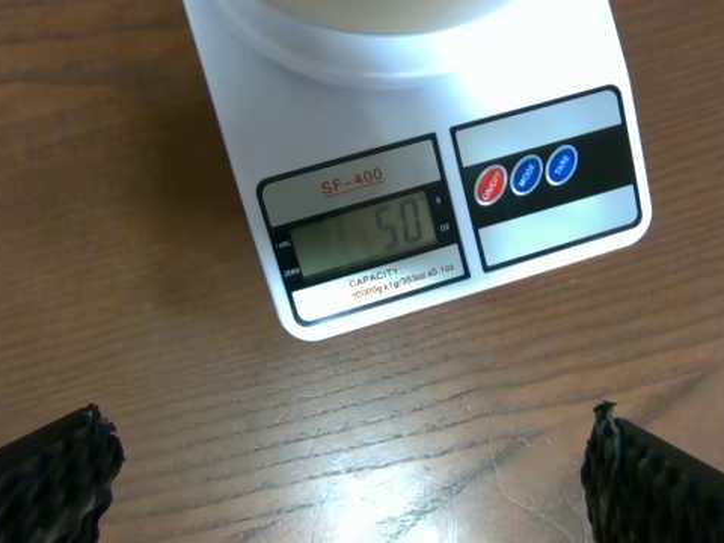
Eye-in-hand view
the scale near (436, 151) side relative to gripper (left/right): Right
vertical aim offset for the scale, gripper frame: 3.4 cm up
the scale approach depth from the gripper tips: 10.7 cm
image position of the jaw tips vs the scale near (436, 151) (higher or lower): Lower
